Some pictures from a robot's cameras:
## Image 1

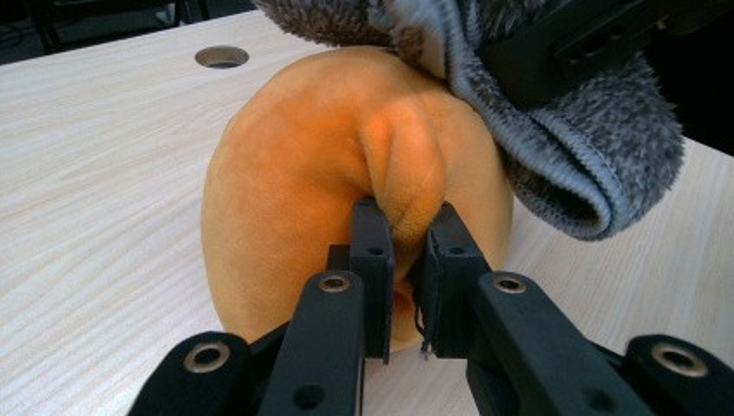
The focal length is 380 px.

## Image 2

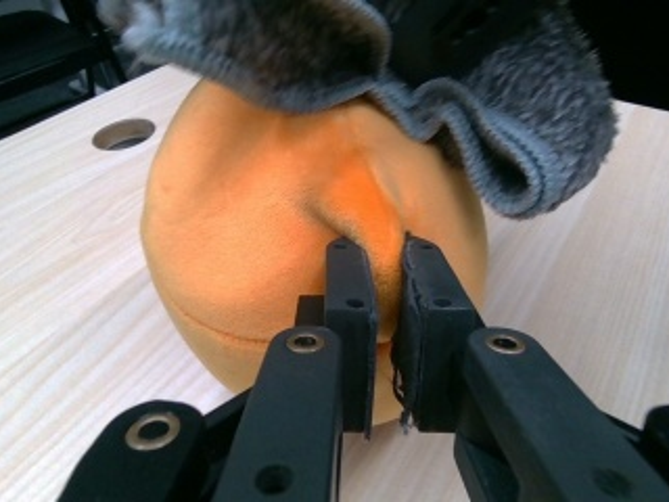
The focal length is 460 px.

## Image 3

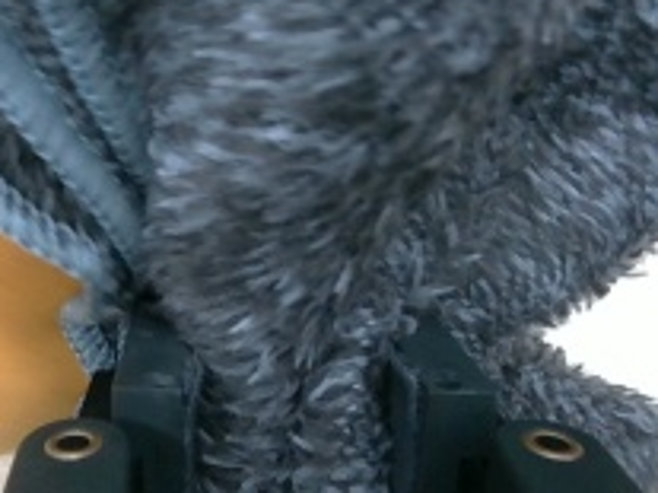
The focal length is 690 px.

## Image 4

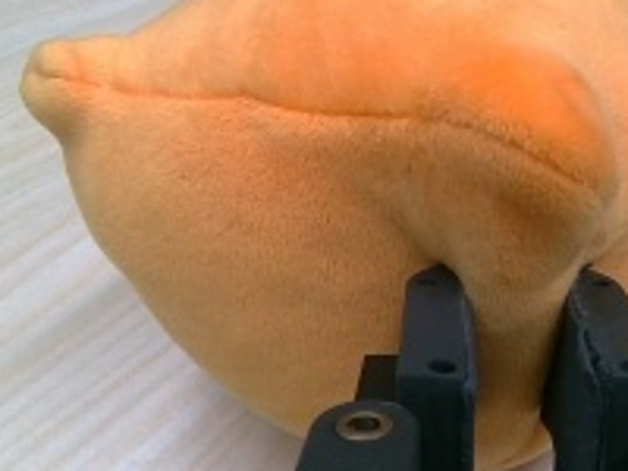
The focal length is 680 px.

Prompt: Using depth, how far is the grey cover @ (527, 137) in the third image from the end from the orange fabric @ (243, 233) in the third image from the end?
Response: 2.9 inches

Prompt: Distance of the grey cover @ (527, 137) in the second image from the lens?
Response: 4.5 inches

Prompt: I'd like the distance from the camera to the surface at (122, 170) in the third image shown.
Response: 3.1 inches

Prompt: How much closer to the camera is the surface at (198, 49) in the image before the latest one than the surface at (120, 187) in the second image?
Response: 9.6 inches

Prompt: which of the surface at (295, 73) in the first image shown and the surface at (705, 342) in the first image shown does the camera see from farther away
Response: the surface at (705, 342) in the first image shown

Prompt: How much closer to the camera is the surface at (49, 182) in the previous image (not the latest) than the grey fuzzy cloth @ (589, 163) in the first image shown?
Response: 0.9 inches

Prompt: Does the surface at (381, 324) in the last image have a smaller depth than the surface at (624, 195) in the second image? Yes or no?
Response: yes

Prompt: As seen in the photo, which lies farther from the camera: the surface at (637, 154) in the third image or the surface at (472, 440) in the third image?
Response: the surface at (637, 154) in the third image

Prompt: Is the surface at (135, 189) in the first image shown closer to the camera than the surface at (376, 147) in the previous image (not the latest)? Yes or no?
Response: no

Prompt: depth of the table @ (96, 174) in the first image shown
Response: 9.3 inches

